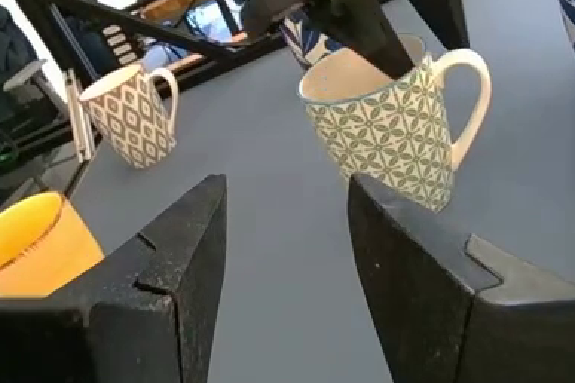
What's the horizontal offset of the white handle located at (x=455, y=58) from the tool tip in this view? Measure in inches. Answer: Roughly 4.4in right.
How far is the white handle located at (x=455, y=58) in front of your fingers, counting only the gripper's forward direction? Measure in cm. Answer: That'd be 18.7cm.
